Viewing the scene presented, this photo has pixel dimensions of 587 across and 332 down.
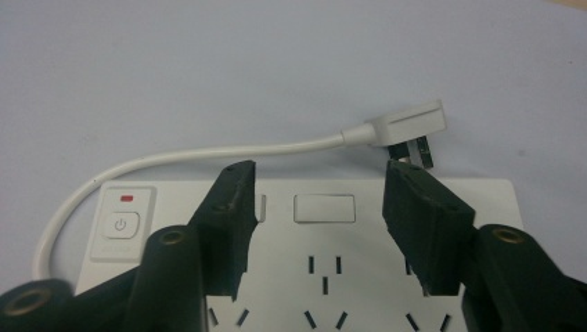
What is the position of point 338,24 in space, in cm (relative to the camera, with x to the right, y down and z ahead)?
(3.3, -10.3, 21.5)

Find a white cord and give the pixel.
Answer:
(208, 152)

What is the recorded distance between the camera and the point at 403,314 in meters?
0.128

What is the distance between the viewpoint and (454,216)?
0.071 meters

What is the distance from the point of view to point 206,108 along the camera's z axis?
0.200 m

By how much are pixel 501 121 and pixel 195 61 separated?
0.203 m

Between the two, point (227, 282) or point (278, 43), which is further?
point (278, 43)

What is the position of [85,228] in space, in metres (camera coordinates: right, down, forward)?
(-0.123, 0.037, 0.177)

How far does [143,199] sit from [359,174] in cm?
11.8

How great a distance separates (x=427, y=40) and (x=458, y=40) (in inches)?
0.81

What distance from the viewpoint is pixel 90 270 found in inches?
5.73

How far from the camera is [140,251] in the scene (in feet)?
0.474

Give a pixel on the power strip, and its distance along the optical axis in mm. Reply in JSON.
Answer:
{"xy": [326, 228], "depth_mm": 142}

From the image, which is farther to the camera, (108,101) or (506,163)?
(108,101)

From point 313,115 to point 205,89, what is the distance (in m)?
0.077

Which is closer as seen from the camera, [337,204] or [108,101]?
[337,204]

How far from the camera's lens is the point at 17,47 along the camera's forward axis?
0.766 feet

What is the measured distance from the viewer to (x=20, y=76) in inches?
8.77

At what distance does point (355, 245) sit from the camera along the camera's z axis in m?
0.139
